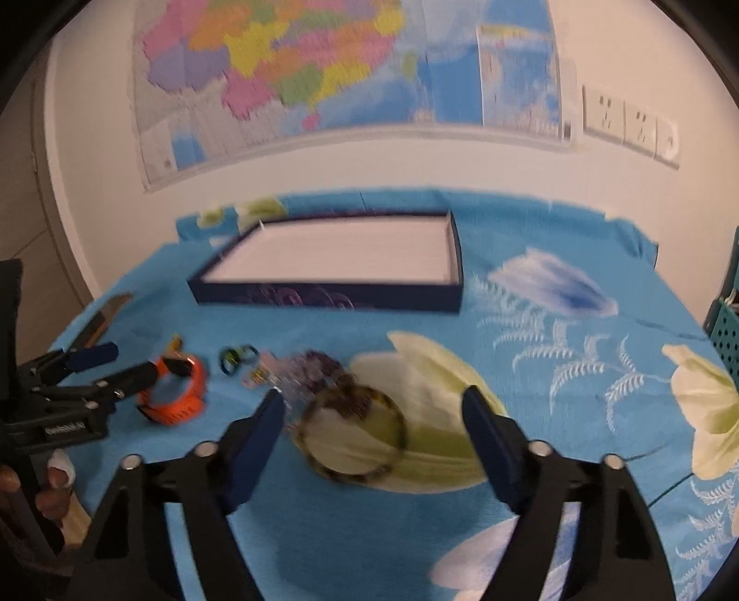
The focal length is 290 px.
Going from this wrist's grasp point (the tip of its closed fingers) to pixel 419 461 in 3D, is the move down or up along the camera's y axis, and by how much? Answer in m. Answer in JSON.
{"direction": "down", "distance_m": 0.041}

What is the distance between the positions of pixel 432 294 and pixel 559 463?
17.8 cm

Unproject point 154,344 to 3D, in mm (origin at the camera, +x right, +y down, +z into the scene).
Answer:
(-232, 27, 239)

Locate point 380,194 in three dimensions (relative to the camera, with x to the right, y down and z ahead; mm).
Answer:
(16, -203, 429)

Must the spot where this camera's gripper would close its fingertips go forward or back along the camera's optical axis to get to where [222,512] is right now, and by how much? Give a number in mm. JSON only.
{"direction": "back", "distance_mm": 79}

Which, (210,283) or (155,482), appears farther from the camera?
(210,283)

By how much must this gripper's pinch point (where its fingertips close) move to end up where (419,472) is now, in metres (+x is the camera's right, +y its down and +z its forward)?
(0.025, 0.045, 0.006)

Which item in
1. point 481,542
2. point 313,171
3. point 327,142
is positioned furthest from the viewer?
point 313,171

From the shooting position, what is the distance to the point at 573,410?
0.14 m

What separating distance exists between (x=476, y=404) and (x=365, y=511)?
0.08 metres

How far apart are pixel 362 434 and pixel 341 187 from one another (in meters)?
0.42

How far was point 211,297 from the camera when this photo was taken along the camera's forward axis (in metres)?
0.28

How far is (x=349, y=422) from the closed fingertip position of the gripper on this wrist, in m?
0.05

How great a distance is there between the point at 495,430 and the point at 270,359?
0.572 ft

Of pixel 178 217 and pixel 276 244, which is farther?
pixel 178 217

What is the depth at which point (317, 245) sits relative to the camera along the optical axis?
368 mm

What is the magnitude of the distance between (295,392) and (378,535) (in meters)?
0.11

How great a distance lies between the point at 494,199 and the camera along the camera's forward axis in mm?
390

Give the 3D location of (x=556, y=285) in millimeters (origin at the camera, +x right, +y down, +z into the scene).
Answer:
(198, -36, 254)

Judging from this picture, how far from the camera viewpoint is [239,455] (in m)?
0.07

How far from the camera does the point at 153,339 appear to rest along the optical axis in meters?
0.25

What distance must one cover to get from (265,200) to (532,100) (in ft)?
1.65

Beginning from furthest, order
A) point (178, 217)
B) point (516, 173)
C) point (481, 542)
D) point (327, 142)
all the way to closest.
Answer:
point (178, 217)
point (327, 142)
point (516, 173)
point (481, 542)

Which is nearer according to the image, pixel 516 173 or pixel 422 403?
pixel 422 403

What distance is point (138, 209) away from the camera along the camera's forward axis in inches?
21.96

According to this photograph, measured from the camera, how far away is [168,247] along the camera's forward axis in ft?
1.62

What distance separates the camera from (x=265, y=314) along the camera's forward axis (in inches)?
10.31
